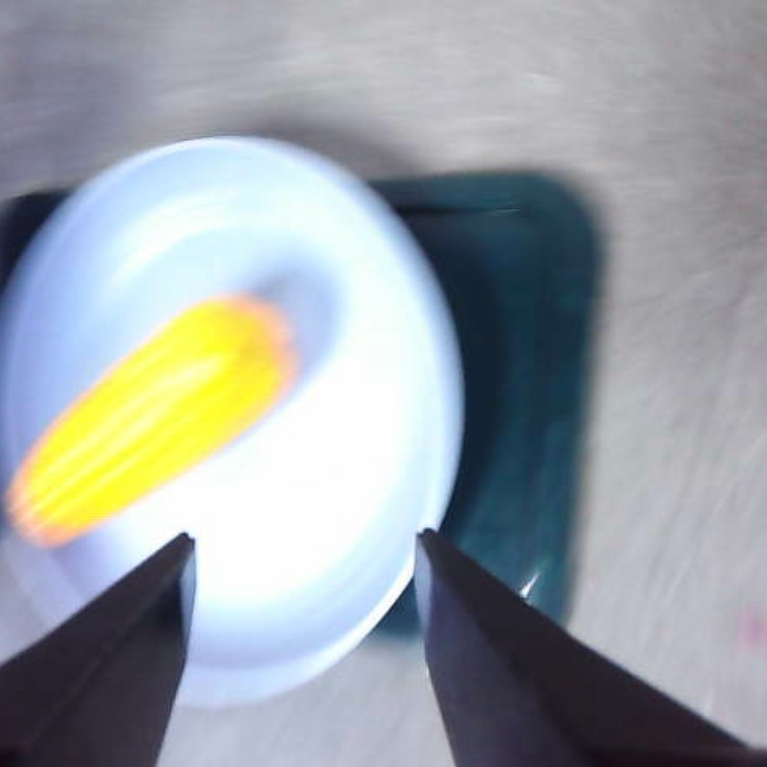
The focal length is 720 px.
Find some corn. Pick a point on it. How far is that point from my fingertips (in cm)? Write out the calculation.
Where the fingertips would meet: pixel (309, 554), depth ≈ 12.3 cm
Corn: pixel (152, 417), depth ≈ 24.2 cm
Ahead = object depth - fingertip depth = 24.2 - 12.3 = 11.9 cm
Right of the fingertips ≈ -5.2 cm
Down from the fingertips ≈ -1.7 cm
Total distance = √(ahead² + right² + down²) = √(11.9² + (-5.2)² + (-1.7)²) = 13.1 cm
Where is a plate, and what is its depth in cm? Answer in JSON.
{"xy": [387, 384], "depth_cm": 24.4}
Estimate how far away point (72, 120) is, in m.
0.33
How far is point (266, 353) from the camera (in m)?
0.23
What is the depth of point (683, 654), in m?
0.21
